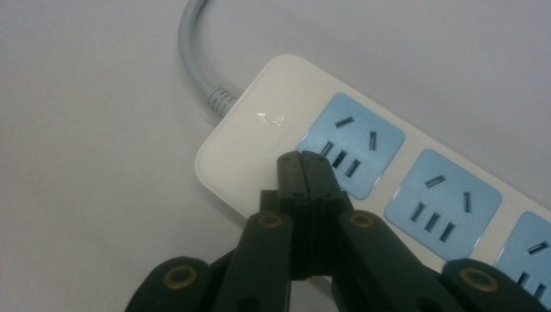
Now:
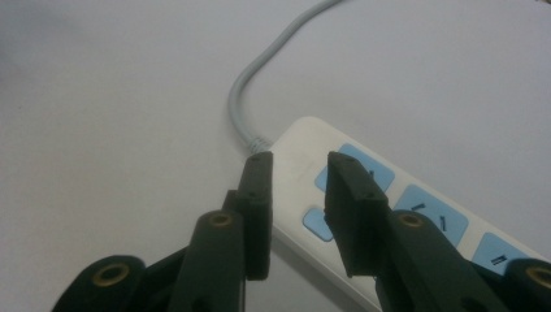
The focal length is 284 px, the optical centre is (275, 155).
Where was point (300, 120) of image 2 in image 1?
[274, 60]
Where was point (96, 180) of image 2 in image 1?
[22, 155]
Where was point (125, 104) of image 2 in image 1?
[43, 48]
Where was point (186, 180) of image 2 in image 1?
[135, 148]
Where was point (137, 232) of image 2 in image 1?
[82, 218]
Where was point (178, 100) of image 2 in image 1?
[114, 38]
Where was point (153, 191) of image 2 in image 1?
[96, 166]
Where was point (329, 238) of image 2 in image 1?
hidden
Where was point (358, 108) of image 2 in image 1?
[355, 34]
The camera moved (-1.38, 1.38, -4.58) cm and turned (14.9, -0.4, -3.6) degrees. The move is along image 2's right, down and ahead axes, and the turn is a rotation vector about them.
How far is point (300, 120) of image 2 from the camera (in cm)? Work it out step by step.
Same point in image 1: (274, 60)
Lens distortion: small
With the camera's turn undone = (274, 60) rotated by (-14.9, 0.4, 3.6) degrees = (279, 137)
Disparity in x = 279 − 300 = -21 px
Pixels from centre = 279 − 275 = 4 px
Depth = (focal length × move right − pixels from centre × move ahead) / disparity = (284 × (-1.38) − 4 × (-4.58)) / (-21) = (-391.92 − (-18.32)) / (-21) = -373.6 / (-21) = 17.8 cm
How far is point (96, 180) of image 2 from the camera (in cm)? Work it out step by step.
Same point in image 1: (22, 155)
Lens distortion: small
With the camera's turn undone = (22, 155) rotated by (-14.9, 0.4, 3.6) degrees = (17, 214)
Disparity in x = 17 − 96 = -79 px
Pixels from centre = 17 − 275 = -258 px
Depth = (focal length × move right − pixels from centre × move ahead) / disparity = (284 × (-1.38) − (-258) × (-4.58)) / (-79) = (-391.92 − 1181.64) / (-79) = -1573.56 / (-79) = 19.9 cm
